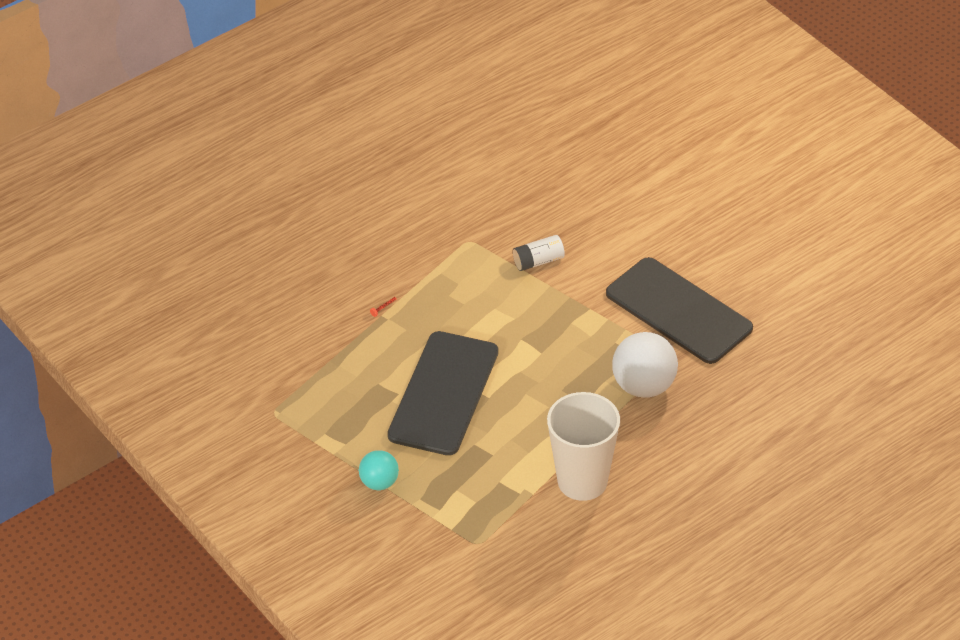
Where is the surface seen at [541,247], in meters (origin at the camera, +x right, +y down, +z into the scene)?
(0.065, -0.077, 2.900)

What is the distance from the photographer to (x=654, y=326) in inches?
112.09

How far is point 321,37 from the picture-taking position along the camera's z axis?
317.4cm

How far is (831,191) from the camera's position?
117.58 inches

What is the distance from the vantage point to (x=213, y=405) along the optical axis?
279.1 centimetres

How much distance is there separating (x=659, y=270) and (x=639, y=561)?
38.5 centimetres

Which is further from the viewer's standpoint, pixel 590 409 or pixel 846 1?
pixel 846 1

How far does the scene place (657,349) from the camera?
2.746m

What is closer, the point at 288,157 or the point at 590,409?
the point at 590,409

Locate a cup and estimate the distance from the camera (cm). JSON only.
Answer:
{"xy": [583, 443], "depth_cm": 271.0}

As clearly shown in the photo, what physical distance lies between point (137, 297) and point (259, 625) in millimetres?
610

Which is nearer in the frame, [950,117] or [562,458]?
[562,458]

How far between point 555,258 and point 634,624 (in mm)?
480

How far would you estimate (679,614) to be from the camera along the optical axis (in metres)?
2.601

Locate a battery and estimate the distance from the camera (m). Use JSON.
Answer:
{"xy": [538, 252], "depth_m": 2.898}

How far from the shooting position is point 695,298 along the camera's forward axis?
287.0cm

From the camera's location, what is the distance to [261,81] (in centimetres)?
312.4

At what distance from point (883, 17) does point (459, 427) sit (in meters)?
1.585

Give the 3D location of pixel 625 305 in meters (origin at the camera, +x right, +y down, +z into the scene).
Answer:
(0.153, -0.015, 2.866)
